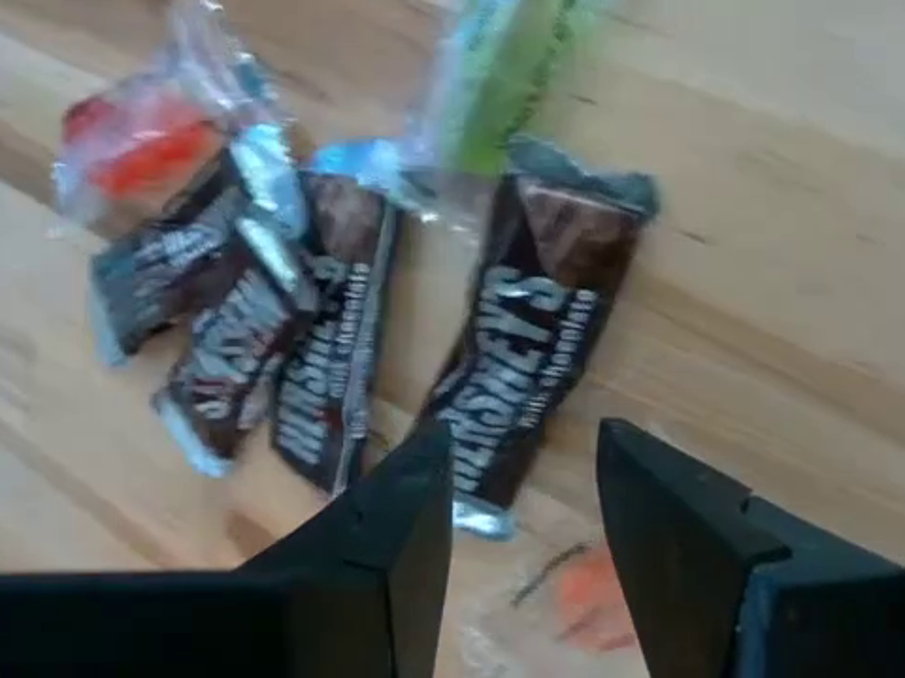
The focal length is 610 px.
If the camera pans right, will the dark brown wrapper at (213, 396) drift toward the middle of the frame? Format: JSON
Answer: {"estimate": "no"}
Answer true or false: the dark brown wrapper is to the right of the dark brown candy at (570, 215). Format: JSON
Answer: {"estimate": "false"}
